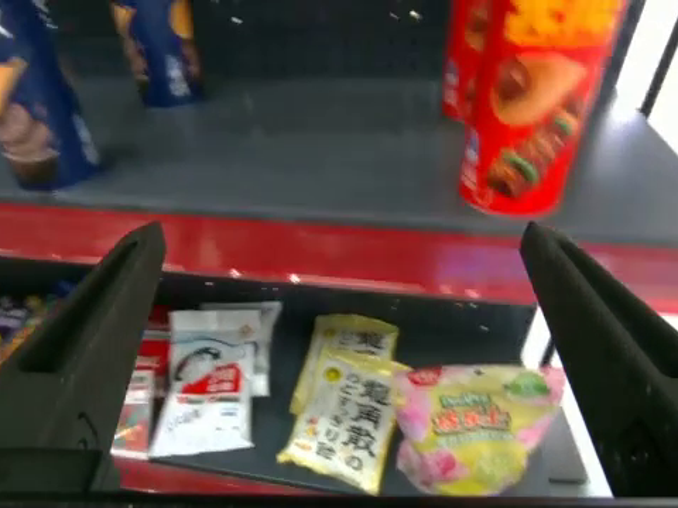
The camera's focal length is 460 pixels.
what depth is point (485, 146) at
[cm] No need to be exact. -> about 28 cm
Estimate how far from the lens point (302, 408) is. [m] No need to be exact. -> about 0.65 m
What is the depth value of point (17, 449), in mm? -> about 62 mm
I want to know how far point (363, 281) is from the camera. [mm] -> about 303 mm
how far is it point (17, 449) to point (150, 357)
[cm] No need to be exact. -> about 68 cm
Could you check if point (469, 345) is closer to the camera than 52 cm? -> nope
